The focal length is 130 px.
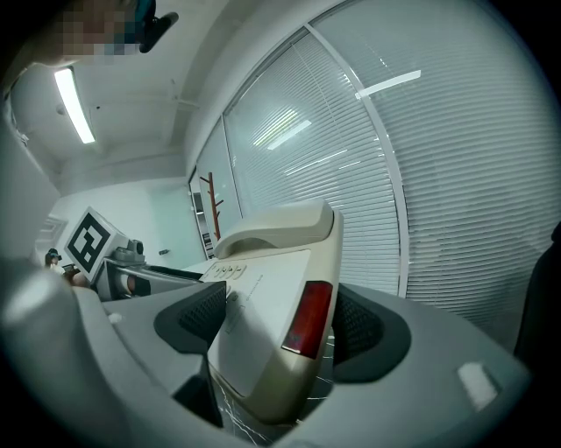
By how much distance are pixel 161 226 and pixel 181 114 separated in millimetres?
2357

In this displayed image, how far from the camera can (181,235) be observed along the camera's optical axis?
255.9cm

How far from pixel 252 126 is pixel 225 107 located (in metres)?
0.58

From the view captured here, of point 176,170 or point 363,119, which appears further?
point 176,170

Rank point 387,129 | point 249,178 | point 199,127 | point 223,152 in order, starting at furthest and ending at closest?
point 199,127
point 223,152
point 249,178
point 387,129

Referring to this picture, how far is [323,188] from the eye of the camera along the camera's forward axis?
26.27 inches

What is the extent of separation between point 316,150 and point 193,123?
8.277 feet

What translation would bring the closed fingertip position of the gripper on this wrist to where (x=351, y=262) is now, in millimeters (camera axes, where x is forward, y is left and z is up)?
(535, -384, -166)

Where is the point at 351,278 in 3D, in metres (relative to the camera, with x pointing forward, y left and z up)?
(0.657, -0.390, -0.318)

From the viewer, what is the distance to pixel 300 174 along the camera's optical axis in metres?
0.74

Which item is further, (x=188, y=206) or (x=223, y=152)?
(x=188, y=206)

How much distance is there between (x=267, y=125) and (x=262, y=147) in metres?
0.16

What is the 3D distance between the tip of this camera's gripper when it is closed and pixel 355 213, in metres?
0.61

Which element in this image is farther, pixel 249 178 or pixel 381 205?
pixel 249 178

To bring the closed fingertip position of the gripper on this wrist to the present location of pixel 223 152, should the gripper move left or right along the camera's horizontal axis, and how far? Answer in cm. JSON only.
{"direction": "left", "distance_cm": 61.9}

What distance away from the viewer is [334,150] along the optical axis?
57.7cm

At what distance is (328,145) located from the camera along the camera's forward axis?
590mm

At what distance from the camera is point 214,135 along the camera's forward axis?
1.35 meters

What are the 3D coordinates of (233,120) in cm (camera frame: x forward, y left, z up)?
(104.5, 45.5, 97.5)

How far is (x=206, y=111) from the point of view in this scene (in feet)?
4.54

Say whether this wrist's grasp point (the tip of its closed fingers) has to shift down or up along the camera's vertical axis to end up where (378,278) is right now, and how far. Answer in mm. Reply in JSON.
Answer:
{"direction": "down", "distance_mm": 236}

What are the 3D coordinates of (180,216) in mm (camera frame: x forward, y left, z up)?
(2574, 2285, 122)

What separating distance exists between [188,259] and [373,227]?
11.138ft

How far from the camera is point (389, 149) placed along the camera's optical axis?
0.41 m

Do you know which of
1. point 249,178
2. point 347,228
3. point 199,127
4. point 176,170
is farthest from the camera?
point 176,170

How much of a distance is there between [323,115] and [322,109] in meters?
0.04

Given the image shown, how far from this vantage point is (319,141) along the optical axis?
611 millimetres
